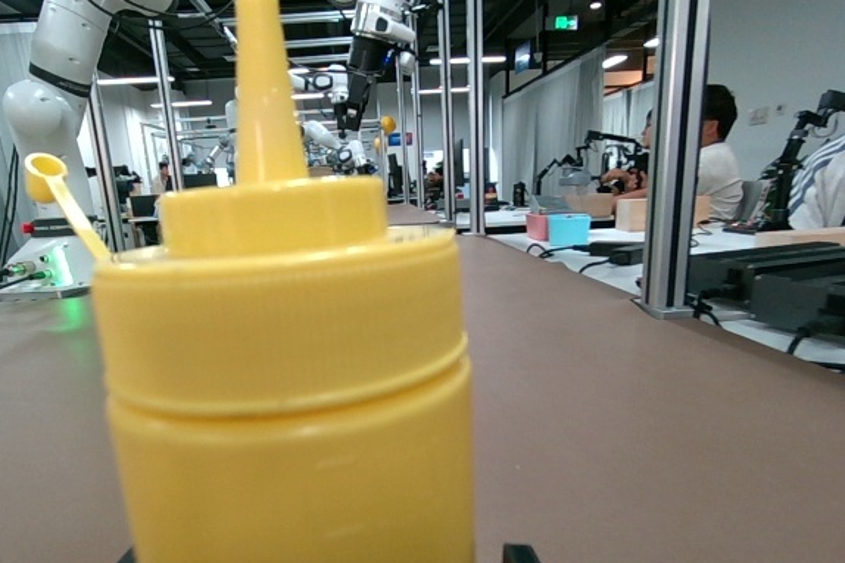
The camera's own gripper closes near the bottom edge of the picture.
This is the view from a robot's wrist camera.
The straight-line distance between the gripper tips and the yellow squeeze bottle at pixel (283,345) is 10.4 centimeters.
